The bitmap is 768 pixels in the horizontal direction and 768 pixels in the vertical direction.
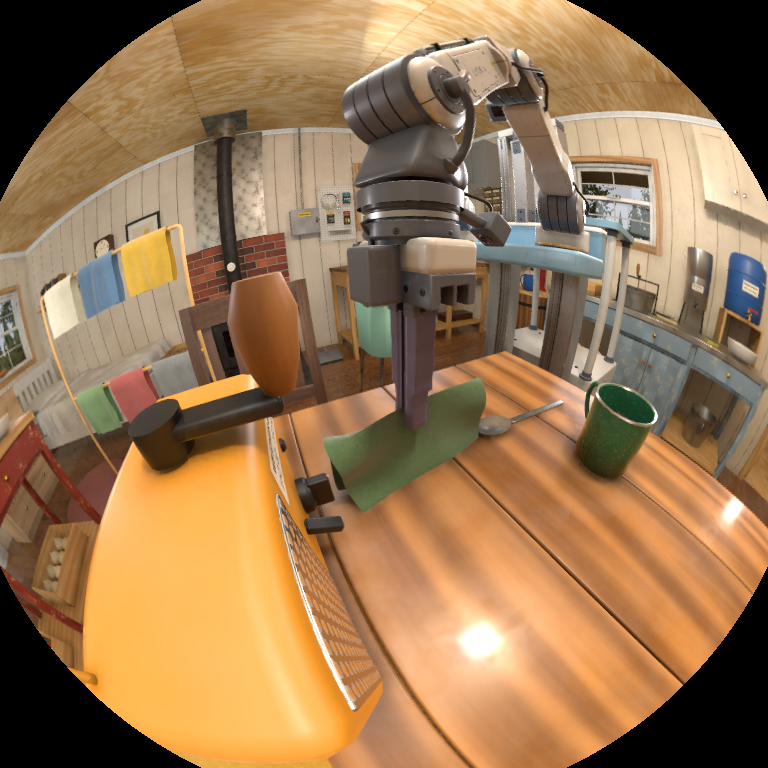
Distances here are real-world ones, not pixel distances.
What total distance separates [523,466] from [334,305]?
8.689 ft

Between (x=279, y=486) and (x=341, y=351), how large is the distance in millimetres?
2600

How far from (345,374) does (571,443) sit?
6.567ft

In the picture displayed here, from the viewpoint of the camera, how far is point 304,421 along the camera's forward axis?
0.337 meters

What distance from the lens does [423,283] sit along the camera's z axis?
129mm

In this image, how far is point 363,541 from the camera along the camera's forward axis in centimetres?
18.5

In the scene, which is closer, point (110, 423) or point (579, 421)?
point (579, 421)

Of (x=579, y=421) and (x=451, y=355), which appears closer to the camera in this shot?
(x=579, y=421)

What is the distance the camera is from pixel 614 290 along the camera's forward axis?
4.628 feet

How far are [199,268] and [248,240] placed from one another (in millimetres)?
545

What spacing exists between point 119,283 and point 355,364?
1.950 metres

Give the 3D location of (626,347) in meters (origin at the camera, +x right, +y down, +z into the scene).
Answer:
(1.527, -0.230, 1.089)

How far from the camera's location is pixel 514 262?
47.8 centimetres

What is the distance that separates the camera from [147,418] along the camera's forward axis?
0.243ft

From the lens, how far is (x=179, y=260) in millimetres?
1714

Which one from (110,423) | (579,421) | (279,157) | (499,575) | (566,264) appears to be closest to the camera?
(499,575)

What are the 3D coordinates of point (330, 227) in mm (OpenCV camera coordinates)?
(-548, -1603, 2250)

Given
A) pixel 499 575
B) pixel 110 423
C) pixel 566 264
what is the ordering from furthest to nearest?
pixel 110 423
pixel 566 264
pixel 499 575

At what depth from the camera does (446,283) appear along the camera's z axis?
0.425 ft

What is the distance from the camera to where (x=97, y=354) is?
1.525 metres

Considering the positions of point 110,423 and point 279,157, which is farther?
point 279,157

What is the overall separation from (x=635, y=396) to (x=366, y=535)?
13.09 inches

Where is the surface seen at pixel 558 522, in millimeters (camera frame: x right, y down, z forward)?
(160, 127, 172)
